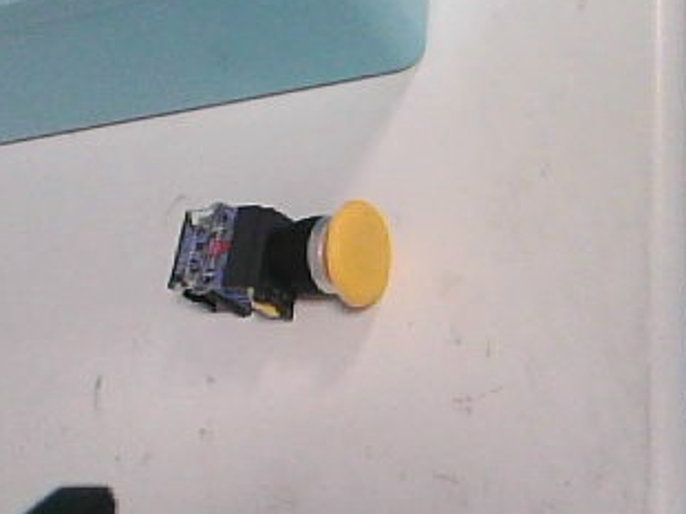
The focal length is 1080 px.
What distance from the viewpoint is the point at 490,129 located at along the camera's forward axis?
41.2 centimetres

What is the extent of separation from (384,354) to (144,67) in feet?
0.497

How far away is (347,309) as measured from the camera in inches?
16.19

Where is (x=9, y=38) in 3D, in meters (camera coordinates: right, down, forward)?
(-0.124, -0.082, 0.424)

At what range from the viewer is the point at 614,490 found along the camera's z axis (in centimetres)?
34.3

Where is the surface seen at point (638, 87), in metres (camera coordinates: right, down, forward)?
(0.109, -0.063, 0.390)

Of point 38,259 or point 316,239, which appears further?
point 38,259

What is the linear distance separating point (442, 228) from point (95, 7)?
0.484 ft

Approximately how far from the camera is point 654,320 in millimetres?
355

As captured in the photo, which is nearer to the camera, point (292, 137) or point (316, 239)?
point (316, 239)

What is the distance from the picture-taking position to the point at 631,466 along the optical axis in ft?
1.124

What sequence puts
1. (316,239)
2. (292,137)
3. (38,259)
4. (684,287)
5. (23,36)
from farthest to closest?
(38,259), (292,137), (23,36), (316,239), (684,287)

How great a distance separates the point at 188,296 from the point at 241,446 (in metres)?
0.060

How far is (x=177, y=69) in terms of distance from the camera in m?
0.442

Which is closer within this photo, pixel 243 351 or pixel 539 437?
pixel 539 437

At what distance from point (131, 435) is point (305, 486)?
0.080m

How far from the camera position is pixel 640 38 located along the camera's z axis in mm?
397

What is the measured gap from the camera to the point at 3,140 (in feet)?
1.701

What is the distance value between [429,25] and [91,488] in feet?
1.201

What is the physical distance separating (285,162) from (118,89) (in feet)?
0.251

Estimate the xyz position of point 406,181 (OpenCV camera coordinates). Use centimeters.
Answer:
(2.5, -2.9, 42.1)

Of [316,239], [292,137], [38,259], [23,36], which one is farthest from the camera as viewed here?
[38,259]

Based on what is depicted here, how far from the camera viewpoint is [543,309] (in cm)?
37.6
